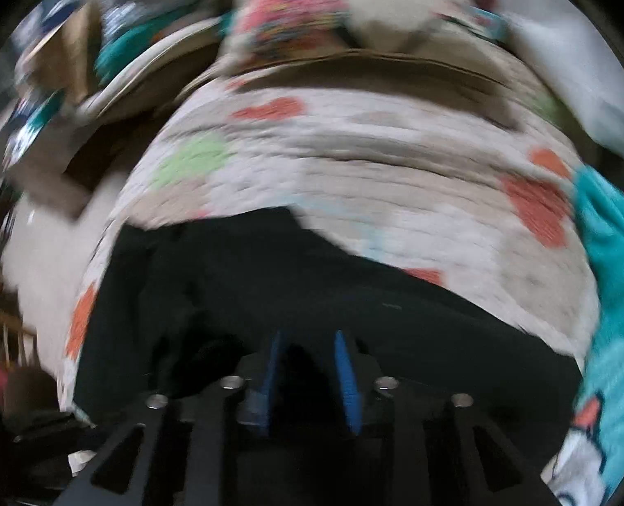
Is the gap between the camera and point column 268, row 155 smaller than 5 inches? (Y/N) N.
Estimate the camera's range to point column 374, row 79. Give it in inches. Approx. 10.7 inches.
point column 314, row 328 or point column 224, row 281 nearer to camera Point column 314, row 328.
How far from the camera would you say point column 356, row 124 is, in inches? Approx. 8.7 inches.
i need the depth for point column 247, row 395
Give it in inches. Approx. 2.7 inches.
